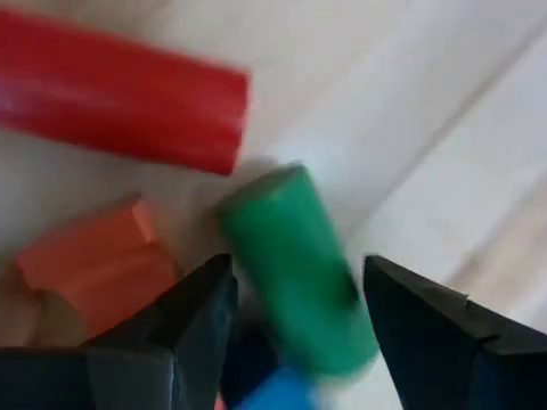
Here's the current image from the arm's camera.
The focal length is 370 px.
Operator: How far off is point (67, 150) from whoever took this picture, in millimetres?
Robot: 105 millimetres
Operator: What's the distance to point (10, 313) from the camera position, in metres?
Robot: 0.107 metres
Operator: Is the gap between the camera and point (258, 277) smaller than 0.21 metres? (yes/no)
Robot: Yes
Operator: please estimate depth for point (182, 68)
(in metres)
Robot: 0.090 metres
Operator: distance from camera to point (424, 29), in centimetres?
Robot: 12.8 centimetres
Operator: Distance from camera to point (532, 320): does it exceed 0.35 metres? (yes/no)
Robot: No
